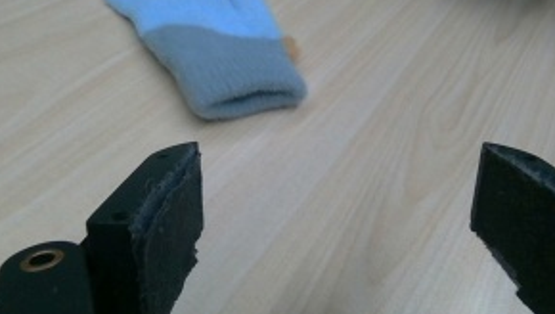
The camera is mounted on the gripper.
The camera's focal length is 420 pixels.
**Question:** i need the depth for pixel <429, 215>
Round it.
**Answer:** 17 centimetres, roughly.

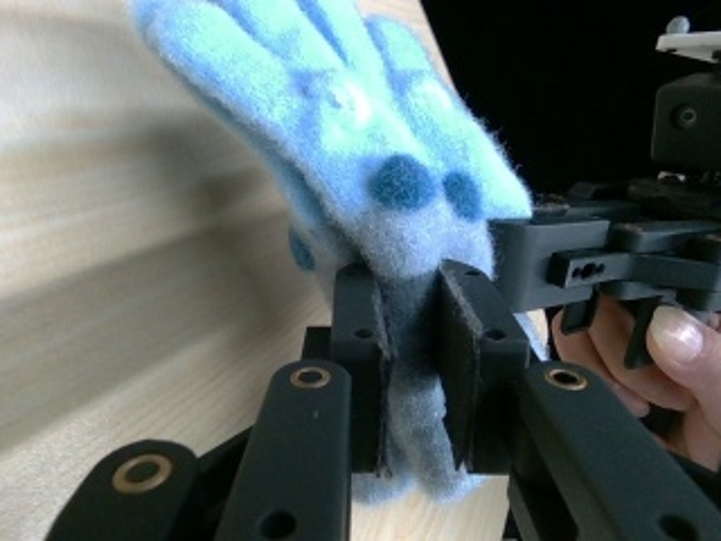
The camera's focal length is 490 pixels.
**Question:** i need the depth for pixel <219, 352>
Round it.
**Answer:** 14 centimetres, roughly.

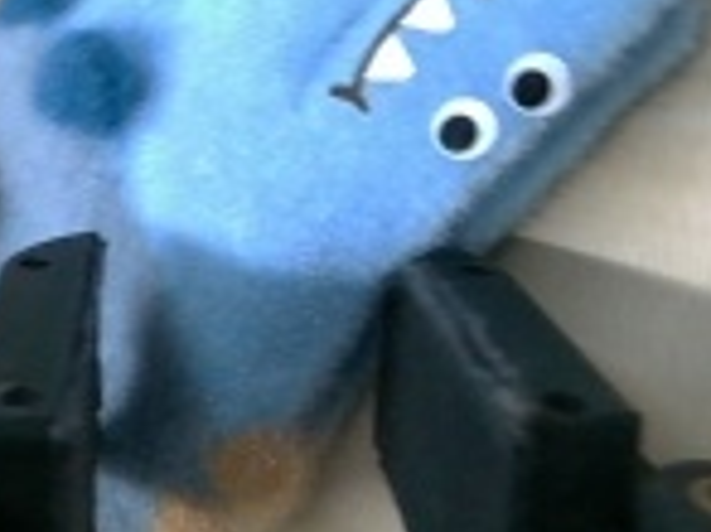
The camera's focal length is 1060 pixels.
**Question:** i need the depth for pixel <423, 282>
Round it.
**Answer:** 9 centimetres, roughly.

